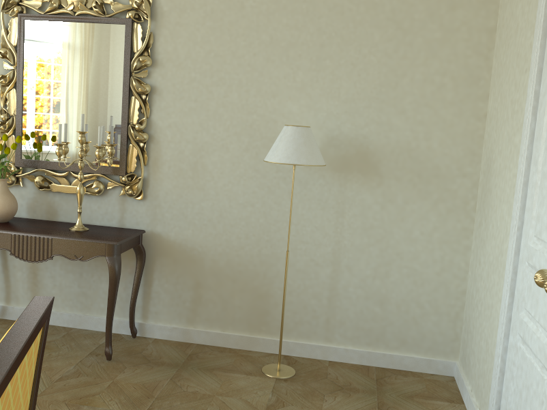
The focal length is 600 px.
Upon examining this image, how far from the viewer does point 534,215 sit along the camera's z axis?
267 centimetres

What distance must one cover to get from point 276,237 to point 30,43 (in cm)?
214

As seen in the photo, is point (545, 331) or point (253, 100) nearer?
point (545, 331)

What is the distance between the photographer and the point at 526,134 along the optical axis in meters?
2.79

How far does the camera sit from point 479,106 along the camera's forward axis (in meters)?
3.79

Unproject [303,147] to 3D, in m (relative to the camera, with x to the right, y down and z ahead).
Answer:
(0.17, -0.34, 3.53)

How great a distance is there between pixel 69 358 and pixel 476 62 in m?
3.14

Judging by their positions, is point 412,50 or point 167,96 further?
point 167,96

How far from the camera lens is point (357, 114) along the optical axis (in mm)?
3895

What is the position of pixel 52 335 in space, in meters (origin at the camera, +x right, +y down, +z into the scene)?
(-1.52, 0.90, 4.15)

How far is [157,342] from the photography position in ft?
13.7

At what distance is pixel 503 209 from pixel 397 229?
88cm

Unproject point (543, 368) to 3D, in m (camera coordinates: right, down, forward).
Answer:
(1.05, 0.64, 2.39)

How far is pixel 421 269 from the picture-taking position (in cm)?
395

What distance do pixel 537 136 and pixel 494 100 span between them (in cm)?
95

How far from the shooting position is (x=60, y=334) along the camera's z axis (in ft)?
13.7

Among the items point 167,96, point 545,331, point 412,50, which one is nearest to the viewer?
point 545,331

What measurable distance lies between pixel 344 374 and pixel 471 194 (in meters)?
1.40

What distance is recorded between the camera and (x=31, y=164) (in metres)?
4.19

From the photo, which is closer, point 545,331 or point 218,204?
point 545,331

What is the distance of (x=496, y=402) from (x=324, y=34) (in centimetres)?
236

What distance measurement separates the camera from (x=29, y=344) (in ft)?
4.01

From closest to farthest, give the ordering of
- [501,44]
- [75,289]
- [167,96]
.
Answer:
[501,44]
[167,96]
[75,289]
